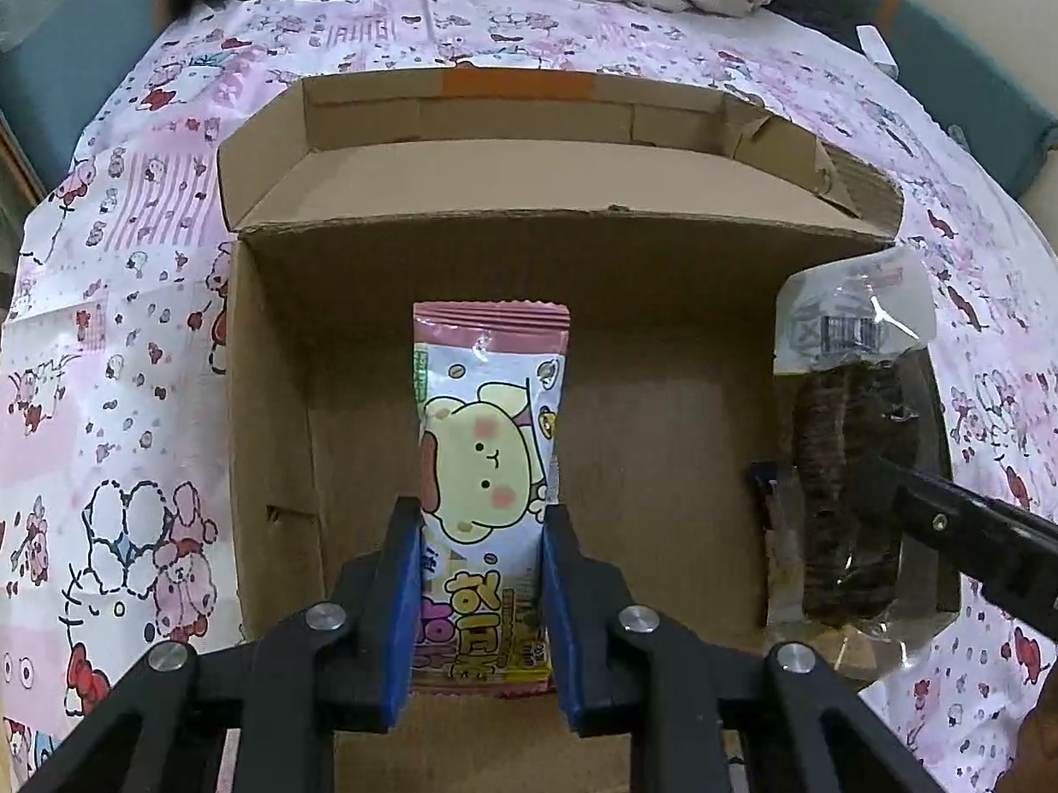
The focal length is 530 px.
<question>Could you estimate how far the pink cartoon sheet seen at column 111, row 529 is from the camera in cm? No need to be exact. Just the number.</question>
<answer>22</answer>
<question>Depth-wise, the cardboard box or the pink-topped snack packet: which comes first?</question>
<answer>pink-topped snack packet</answer>
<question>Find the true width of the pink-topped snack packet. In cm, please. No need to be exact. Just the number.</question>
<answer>3</answer>
